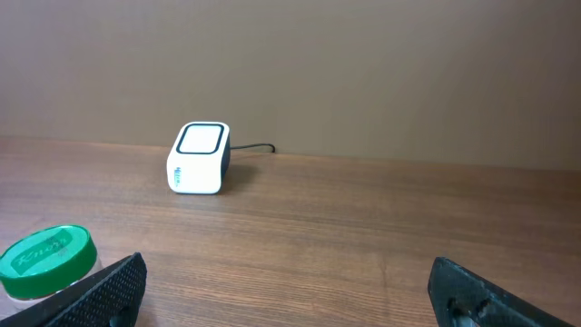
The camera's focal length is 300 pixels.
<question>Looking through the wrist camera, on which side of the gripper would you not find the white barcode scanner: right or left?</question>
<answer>right</answer>
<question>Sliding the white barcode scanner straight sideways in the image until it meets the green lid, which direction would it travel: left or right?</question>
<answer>left</answer>
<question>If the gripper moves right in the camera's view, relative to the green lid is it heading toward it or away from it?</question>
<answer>away from it</answer>
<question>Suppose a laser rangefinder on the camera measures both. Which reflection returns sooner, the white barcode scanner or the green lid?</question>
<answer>the green lid</answer>
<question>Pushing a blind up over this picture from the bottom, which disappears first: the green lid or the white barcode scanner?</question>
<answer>the green lid</answer>
